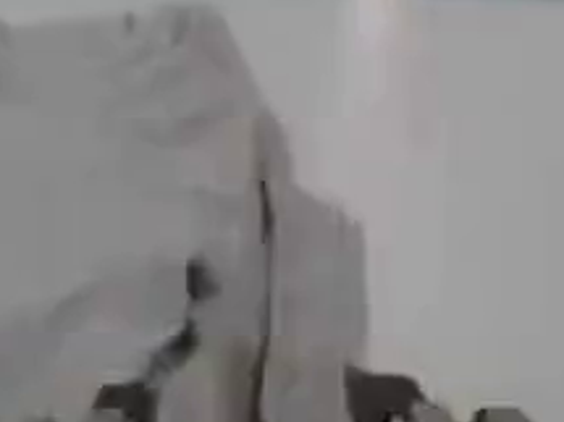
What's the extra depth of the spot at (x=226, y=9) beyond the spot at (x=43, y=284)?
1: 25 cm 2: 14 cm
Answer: 1: 25 cm
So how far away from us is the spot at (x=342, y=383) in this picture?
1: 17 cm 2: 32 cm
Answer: 2: 32 cm
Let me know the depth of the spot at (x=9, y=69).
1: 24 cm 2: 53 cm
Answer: 2: 53 cm
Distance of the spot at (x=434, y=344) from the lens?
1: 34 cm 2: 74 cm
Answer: 1: 34 cm
